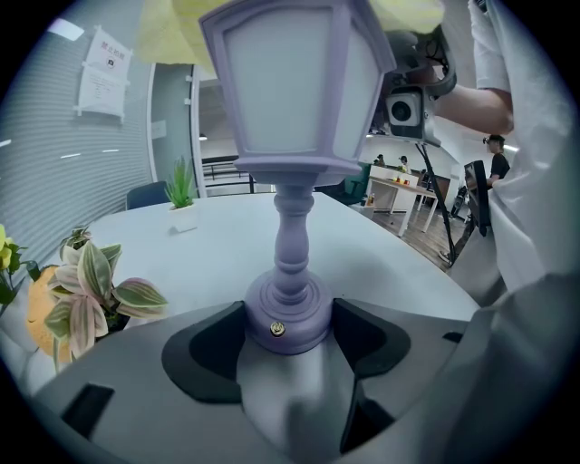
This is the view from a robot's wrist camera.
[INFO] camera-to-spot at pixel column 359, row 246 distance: 20.4 centimetres
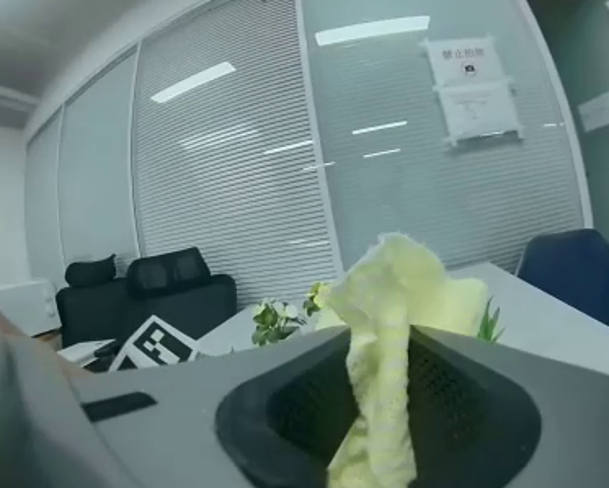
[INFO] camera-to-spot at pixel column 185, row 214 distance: 123.5 centimetres
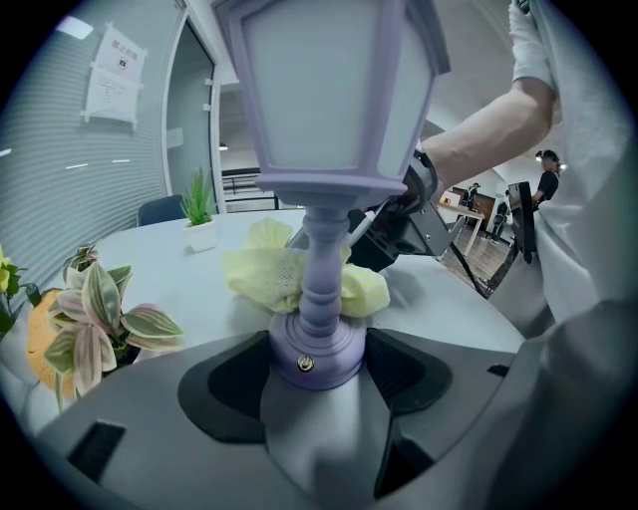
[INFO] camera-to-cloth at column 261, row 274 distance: 9.6 centimetres
